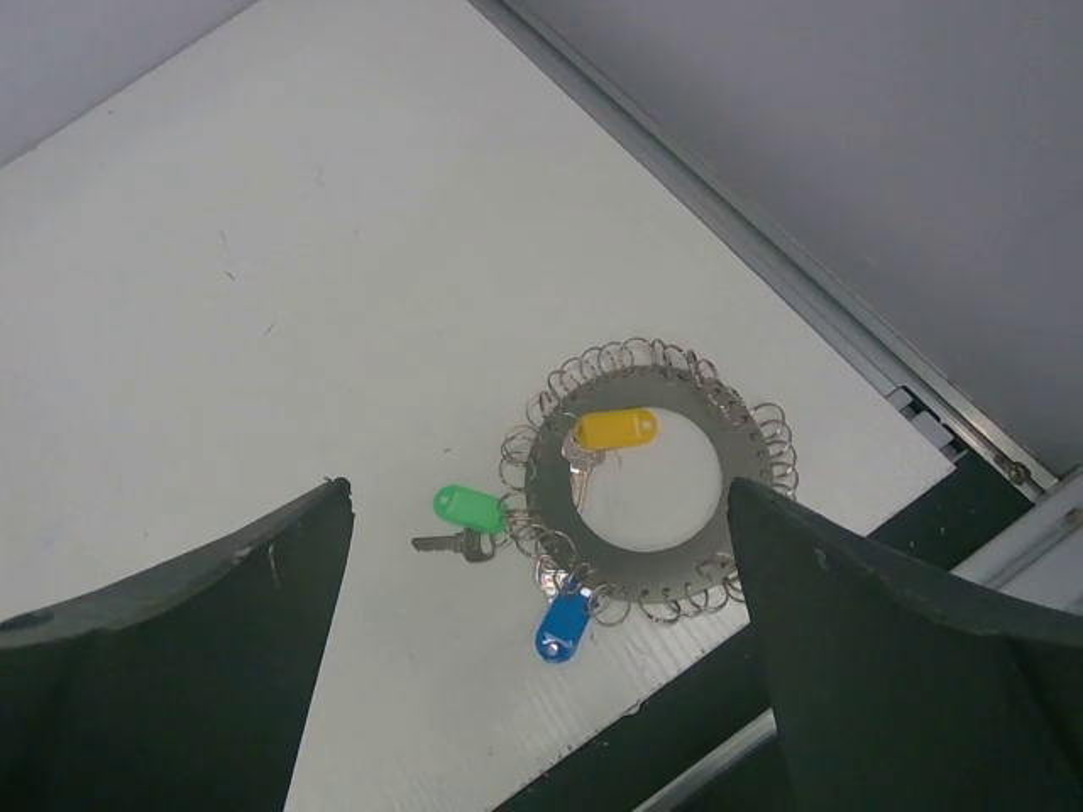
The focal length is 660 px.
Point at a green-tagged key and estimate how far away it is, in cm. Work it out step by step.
Location: (461, 506)
Opposite edges: (434, 497), (505, 520)
Apparent span = sqrt((505 - 434)^2 + (520 - 497)^2) = 75 px
Physical span: about 4.6 cm
Distance = focal length * physical span / apparent span = 660 * 4.6 / 75 = 40.5 cm
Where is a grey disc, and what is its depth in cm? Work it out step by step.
Location: (660, 576)
Opposite edges: (587, 586), (693, 380)
Apparent span = sqrt((693 - 587)^2 + (586 - 380)^2) = 232 px
Physical span: about 13.4 cm
Distance = focal length * physical span / apparent span = 660 * 13.4 / 232 = 38.1 cm
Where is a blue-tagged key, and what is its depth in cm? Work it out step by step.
Location: (566, 621)
Opposite edges: (546, 660), (581, 591)
Apparent span = sqrt((581 - 546)^2 + (660 - 591)^2) = 77 px
Physical span: about 4.0 cm
Distance = focal length * physical span / apparent span = 660 * 4.0 / 77 = 34.3 cm
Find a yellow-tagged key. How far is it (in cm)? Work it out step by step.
Location: (626, 427)
Opposite edges: (575, 433), (656, 425)
Apparent span = sqrt((656 - 575)^2 + (433 - 425)^2) = 81 px
Physical span: about 4.7 cm
Distance = focal length * physical span / apparent span = 660 * 4.7 / 81 = 38.3 cm
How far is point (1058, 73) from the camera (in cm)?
25.0
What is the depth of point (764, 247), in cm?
42.1
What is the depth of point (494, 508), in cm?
38.5
